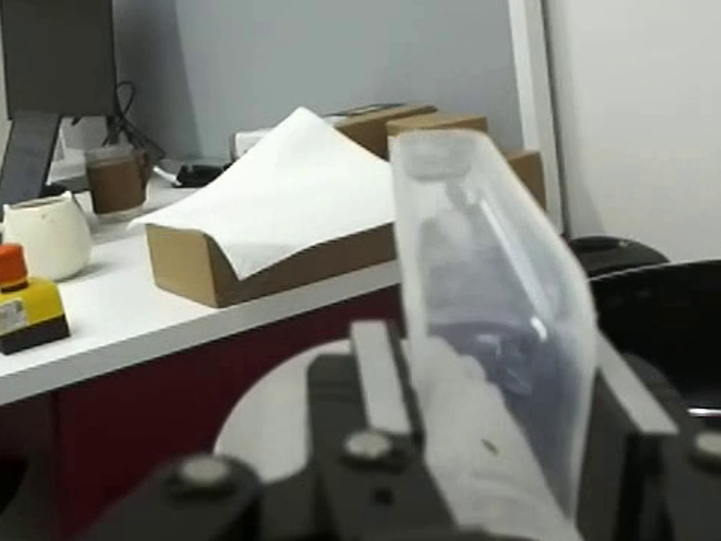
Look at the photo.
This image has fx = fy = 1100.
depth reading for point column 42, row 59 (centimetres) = 208
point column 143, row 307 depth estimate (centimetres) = 116
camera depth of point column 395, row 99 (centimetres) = 159
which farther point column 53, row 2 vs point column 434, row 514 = point column 53, row 2
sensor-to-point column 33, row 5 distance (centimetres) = 212
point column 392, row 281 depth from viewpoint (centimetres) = 121
